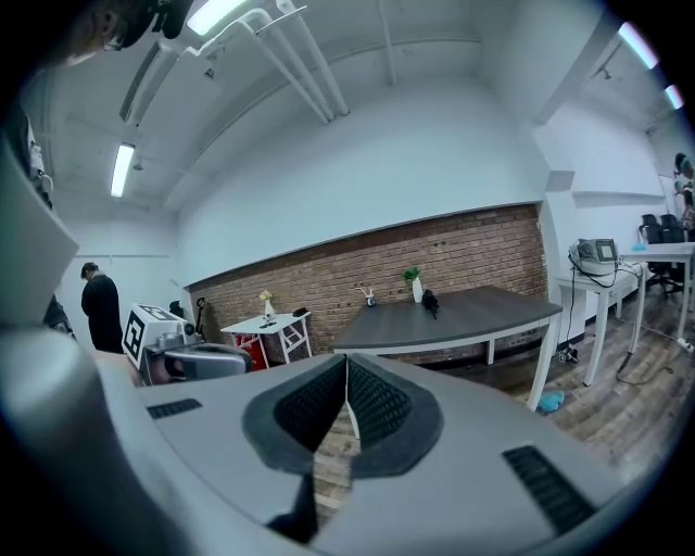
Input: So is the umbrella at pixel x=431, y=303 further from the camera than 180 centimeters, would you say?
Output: No.
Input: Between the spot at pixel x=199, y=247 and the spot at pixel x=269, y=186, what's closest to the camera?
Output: The spot at pixel x=269, y=186.
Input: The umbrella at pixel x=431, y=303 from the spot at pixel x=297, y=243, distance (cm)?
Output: 132 centimeters.
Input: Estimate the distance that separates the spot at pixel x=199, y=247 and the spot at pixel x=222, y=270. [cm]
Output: 89 centimeters.
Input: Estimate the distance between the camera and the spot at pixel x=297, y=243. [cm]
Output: 160 centimeters.
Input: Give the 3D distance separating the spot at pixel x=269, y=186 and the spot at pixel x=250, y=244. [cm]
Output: 74 centimeters.
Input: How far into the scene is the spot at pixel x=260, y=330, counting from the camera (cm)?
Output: 130 centimeters.
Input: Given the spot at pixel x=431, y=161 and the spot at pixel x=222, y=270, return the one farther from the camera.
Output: The spot at pixel x=222, y=270.
